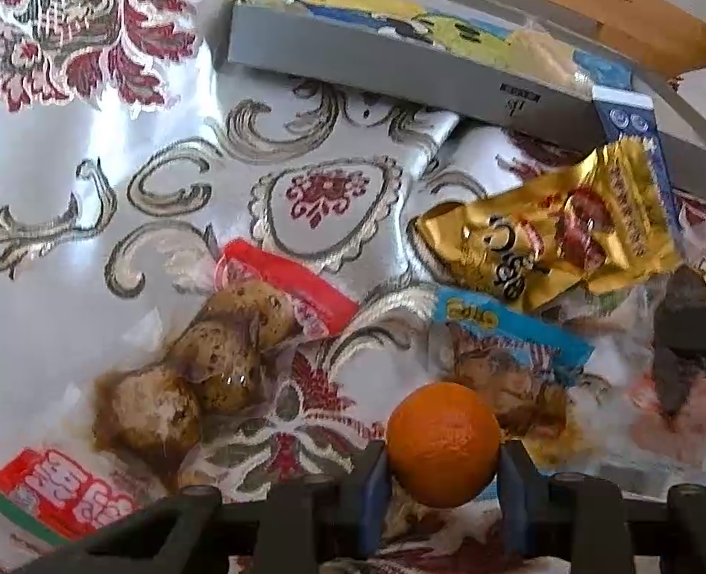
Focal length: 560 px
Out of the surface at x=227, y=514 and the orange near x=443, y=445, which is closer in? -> the surface at x=227, y=514
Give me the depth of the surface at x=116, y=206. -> about 228 mm
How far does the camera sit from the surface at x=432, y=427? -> about 130 mm
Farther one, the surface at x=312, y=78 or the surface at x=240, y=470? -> the surface at x=312, y=78
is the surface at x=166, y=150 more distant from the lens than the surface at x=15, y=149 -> yes
